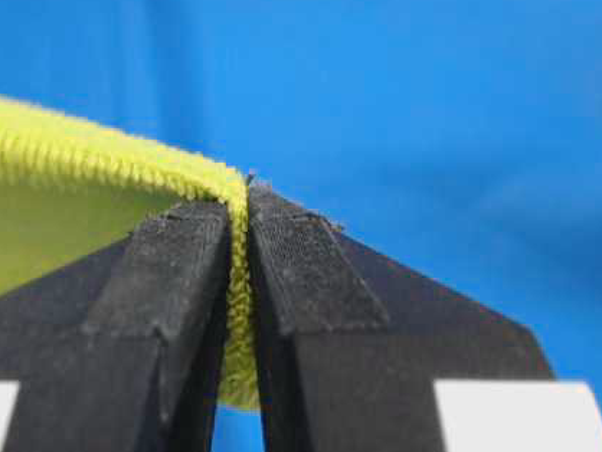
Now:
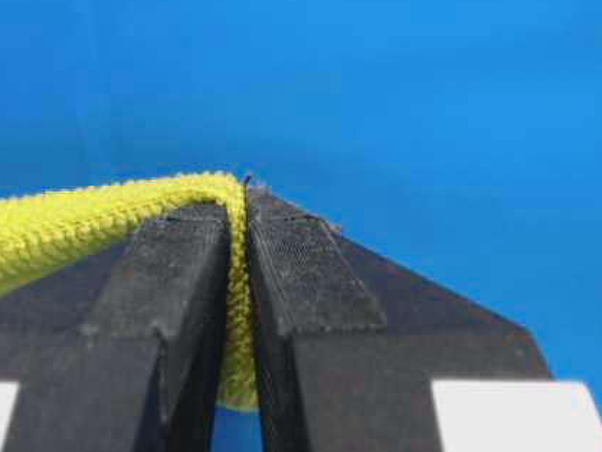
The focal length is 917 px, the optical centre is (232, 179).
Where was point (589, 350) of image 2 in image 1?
[454, 52]
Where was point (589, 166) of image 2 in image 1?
out of view
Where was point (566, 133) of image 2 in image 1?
out of view
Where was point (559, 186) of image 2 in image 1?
out of view
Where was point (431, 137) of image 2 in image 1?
out of view
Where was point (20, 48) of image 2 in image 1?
out of view
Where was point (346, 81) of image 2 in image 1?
out of view
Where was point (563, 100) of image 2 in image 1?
out of view
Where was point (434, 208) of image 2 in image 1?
out of view
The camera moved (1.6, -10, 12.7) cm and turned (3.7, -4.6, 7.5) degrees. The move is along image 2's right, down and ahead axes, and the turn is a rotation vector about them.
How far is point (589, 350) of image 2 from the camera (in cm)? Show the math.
In image 1: (454, 52)
Lens distortion: small
With the camera's turn undone = (454, 52) rotated by (-3.7, 4.6, -7.5) degrees = (516, 77)
Parallax in y = 77 - 350 = -273 px
Pixels from centre = 77 - 179 = -102 px
Depth = (focal length · move down - pixels from centre · move ahead) / parallax = (917 · (-10) - (-102) · 12.7) / (-273) = (-9170 - (-1295.4)) / (-273) = -7874.6 / (-273) = 28.8 cm
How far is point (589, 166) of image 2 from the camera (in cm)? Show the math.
In image 1: out of view, so can't triangulate
Estimated depth ≈ 32.0 cm
